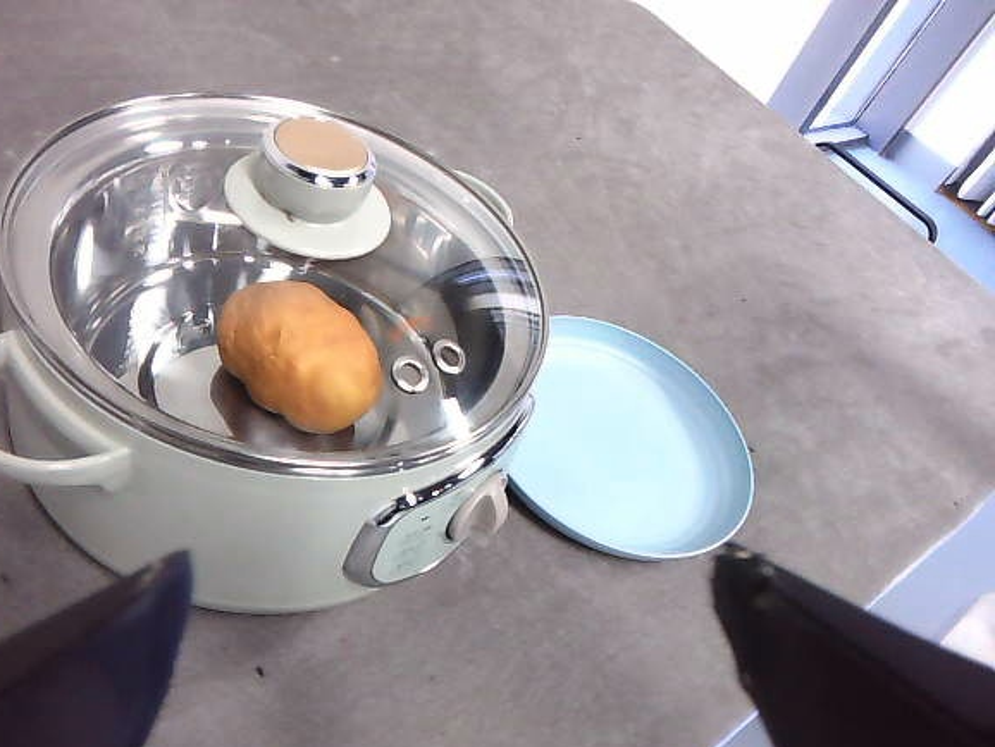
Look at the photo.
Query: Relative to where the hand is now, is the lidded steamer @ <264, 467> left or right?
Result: left
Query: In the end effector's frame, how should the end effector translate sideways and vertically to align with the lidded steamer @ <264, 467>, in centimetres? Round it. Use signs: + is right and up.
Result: -7, -5
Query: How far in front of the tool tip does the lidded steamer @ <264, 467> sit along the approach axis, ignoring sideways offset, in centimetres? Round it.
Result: 14
